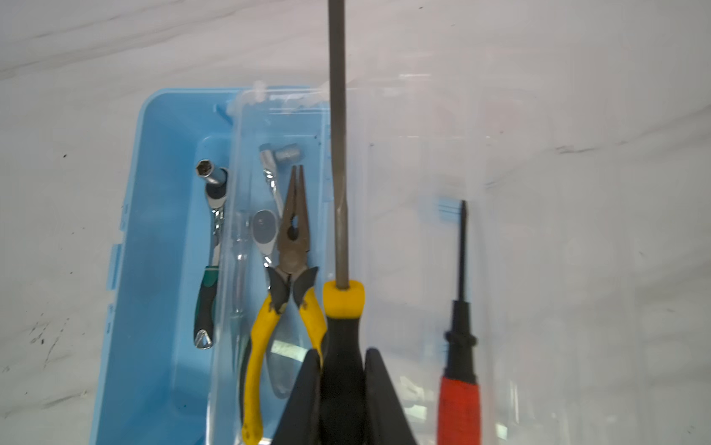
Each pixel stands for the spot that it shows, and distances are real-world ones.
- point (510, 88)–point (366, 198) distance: 175 millimeters
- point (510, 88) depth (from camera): 283 millimeters
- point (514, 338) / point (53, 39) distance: 580 millimeters
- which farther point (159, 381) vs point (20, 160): Point (20, 160)
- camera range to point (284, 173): 269 millimeters
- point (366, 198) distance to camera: 274 millimeters
